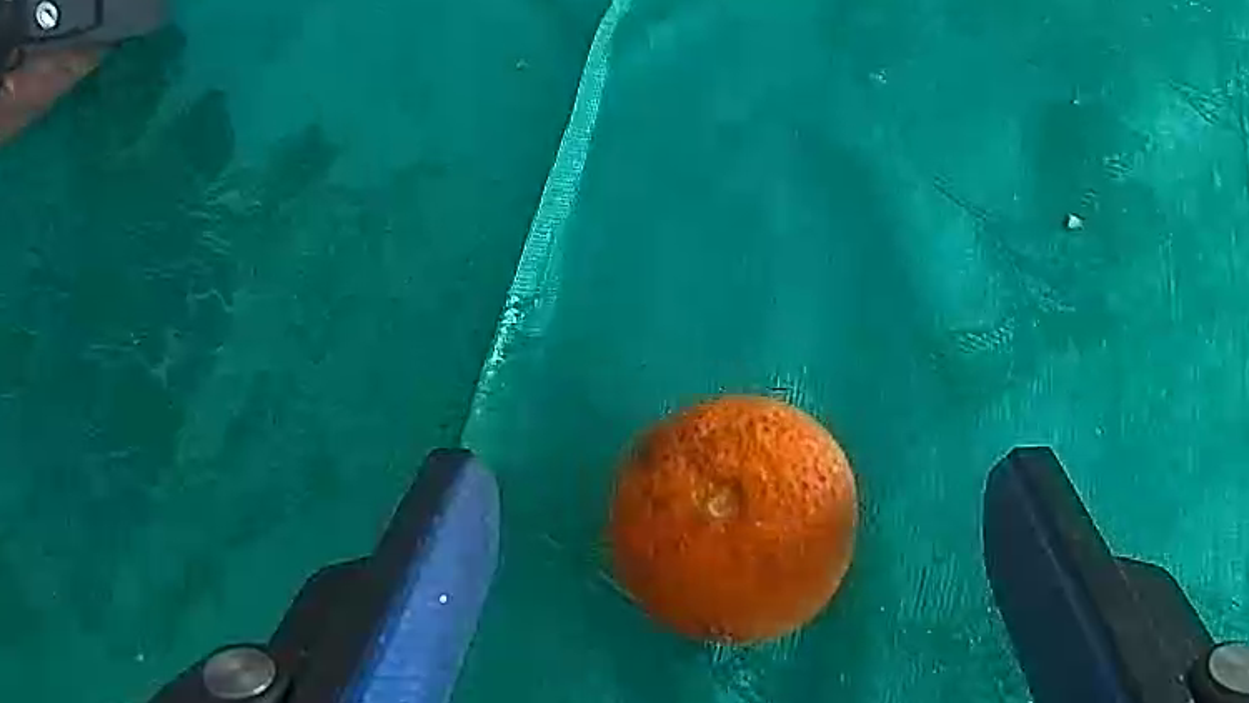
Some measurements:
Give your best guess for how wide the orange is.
3.0 centimetres
